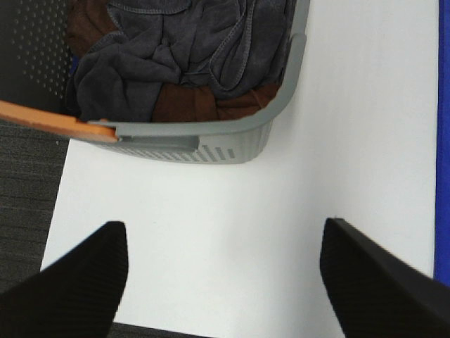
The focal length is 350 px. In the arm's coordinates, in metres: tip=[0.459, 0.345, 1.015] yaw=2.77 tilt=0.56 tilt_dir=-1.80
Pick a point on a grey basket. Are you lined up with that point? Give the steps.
Grey basket: pixel (232, 144)
Spot straight below the gripper: (239, 227)
Error right in the picture ≈ -0.003 m
Error up in the picture ≈ 0.069 m
Picture right, in the arm's axes = (cos(yaw), sin(yaw)) = (cos(2.77), sin(2.77)) = (-0.932, 0.363)
Picture up, in the arm's axes = (-sin(yaw), cos(yaw)) = (-0.363, -0.932)
Move = error right × picture right + error up × picture up = -0.003 × (-0.932, 0.363) + 0.069 × (-0.363, -0.932) = (-0.022, -0.065) m
New position = tip + move = (0.459, 0.345) + (-0.022, -0.065) = (0.437, 0.280) m
Distance to move = √((-0.022)² + (-0.065)²) = 0.069 m
Lined up (within 0.02 m)? 0.069 ≥ 0.02, so no
